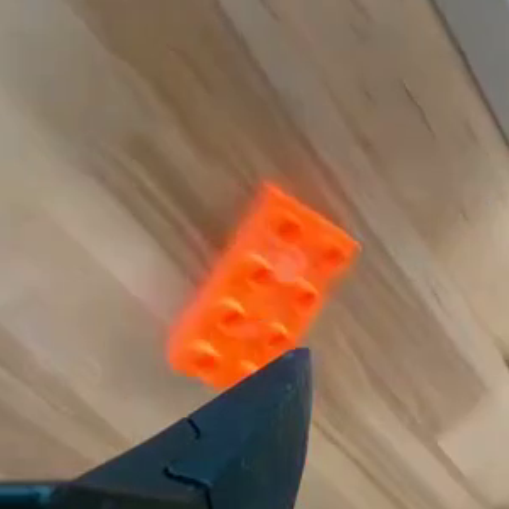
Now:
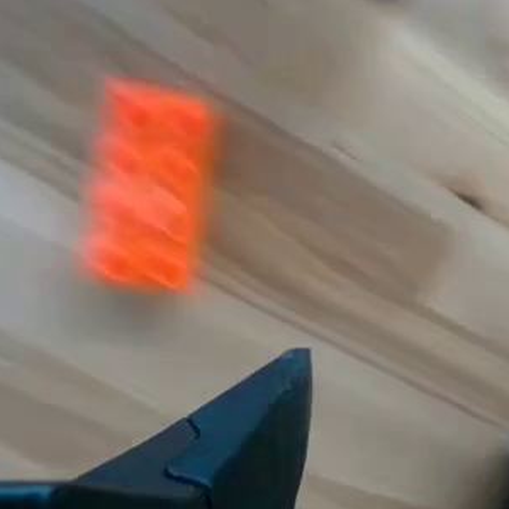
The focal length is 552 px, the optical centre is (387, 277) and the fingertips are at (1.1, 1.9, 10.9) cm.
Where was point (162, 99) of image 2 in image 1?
[312, 216]
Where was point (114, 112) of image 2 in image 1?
[263, 211]
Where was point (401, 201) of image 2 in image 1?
[459, 351]
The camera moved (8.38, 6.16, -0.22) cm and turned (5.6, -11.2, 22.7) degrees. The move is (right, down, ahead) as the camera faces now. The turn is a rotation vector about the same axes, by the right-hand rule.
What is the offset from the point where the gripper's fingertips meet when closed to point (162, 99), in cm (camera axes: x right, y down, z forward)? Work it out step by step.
In image 1: (312, 216)
Lens distortion: small
With the camera's turn undone = (312, 216) rotated by (-5.6, 11.2, -22.7) degrees = (411, 281)
Disparity in x = 411 - 162 = 249 px
Pixels from centre = 411 - 387 = 24 px
Depth = (focal length × move right - pixels from centre × move ahead) / disparity = (552 × 8.38 - 24 × (-0.22)) / 249 = (4625.76 - (-5.28)) / 249 = 4631.04 / 249 = 18.6 cm
Right of the camera = (x - centre x) × depth / focal length = (162 - 387) × 18.6 / 552 = -7.6 cm
Down from the camera = (y - centre y) × depth / focal length = (99 - 277) × 18.6 / 552 = -6.0 cm
Offset = (right, down, depth) - fingertips = (-7.6, -6.0, 18.6) - (1.1, 1.9, 10.9) = (-8.7, -7.9, 7.7) cm
Between the fingers? no
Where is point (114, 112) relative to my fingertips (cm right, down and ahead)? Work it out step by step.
In image 1: (263, 211)
Lens distortion: small
With the camera's turn undone = (263, 211) rotated by (-5.6, 11.2, -22.7) degrees = (366, 296)
Disparity in x = 366 - 114 = 252 px
Pixels from centre = 366 - 387 = -21 px
Depth = (focal length × move right - pixels from centre × move ahead) / disparity = (552 × 8.38 - (-21) × (-0.22)) / 252 = (4625.76 - 4.62) / 252 = 4621.14 / 252 = 18.3 cm
Right of the camera = (x - centre x) × depth / focal length = (114 - 387) × 18.3 / 552 = -9.1 cm
Down from the camera = (y - centre y) × depth / focal length = (112 - 277) × 18.3 / 552 = -5.5 cm
Offset = (right, down, depth) - fingertips = (-9.1, -5.5, 18.3) - (1.1, 1.9, 10.9) = (-10.2, -7.4, 7.4) cm
Between the fingers? no
